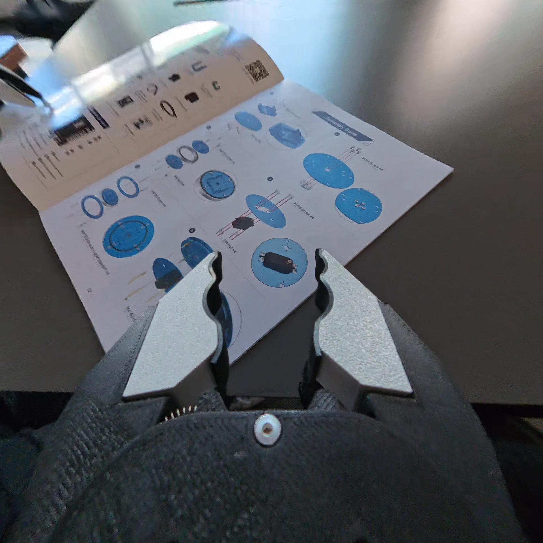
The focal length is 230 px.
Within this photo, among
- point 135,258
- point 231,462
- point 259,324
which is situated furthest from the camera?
point 135,258

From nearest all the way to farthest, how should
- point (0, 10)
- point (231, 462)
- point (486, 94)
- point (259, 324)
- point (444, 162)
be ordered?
point (231, 462) → point (259, 324) → point (444, 162) → point (486, 94) → point (0, 10)

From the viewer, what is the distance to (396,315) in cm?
8.6

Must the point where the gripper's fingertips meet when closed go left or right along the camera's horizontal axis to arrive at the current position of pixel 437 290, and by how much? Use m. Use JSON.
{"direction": "right", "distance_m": 0.110}

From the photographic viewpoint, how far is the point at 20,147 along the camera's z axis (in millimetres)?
208

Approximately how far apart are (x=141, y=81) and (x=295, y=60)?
182mm

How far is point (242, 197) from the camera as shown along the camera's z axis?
0.626 feet

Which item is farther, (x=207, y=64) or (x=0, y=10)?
(x=0, y=10)

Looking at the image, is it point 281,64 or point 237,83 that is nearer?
point 237,83

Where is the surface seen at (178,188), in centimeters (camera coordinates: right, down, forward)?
(-8.2, -7.3, 20.0)

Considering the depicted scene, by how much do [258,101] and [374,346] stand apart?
0.907 feet

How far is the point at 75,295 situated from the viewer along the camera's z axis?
0.529 ft

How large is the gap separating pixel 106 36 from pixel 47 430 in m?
0.595

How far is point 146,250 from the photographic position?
0.174 meters

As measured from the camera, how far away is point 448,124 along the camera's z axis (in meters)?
0.214

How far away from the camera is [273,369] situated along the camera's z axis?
134 millimetres

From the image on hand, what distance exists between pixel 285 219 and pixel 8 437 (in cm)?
49.2

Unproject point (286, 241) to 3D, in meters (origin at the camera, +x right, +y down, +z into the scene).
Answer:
(0.011, -0.023, 0.170)

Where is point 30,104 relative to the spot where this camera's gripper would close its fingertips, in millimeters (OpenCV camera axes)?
(-270, -175, 104)

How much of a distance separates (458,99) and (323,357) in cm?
30.7

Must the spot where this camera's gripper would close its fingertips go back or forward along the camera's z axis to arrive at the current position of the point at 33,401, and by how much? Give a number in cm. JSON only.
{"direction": "forward", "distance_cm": 18.7}

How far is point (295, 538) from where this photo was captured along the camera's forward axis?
37mm

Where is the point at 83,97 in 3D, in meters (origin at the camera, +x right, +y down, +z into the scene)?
(-0.203, -0.187, 0.245)

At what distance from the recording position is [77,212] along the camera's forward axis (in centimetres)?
19.4

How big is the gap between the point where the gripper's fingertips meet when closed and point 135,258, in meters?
0.102

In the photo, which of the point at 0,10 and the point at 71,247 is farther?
the point at 0,10
